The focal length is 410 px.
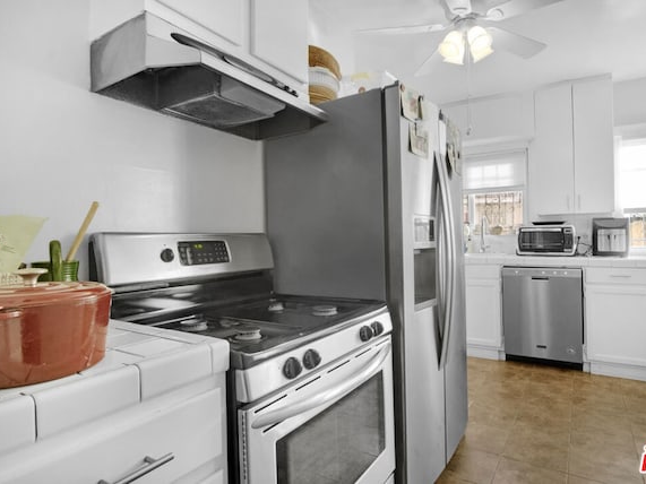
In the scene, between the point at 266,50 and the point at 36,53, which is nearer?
the point at 36,53

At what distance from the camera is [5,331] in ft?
1.87

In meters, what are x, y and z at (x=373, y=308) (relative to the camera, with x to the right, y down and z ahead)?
(0.18, 0.23, 1.42)

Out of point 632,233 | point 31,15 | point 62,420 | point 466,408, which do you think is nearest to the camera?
point 62,420

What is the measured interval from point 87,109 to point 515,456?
2379 mm

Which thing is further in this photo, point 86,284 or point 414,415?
point 414,415

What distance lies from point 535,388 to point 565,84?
2.78 meters

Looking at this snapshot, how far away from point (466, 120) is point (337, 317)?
368 centimetres

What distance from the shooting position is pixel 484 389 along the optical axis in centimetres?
293

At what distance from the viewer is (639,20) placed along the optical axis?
271 cm

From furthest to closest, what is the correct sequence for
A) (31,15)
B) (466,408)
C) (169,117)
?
(466,408)
(169,117)
(31,15)

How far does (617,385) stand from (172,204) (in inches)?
131

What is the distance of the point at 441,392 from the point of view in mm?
1824

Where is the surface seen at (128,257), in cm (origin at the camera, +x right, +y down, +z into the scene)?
(-60, 5, 127)

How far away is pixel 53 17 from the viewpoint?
118 cm

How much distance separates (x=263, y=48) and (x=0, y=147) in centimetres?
91

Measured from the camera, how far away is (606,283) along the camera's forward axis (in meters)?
3.16

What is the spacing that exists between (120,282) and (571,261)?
3.35 m

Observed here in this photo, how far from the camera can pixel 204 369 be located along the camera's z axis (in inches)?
31.3

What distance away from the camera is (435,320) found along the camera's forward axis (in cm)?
178

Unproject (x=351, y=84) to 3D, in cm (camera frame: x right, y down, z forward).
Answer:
(15, -85, 221)

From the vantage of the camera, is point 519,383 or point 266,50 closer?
point 266,50

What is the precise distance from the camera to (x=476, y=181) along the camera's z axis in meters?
4.43
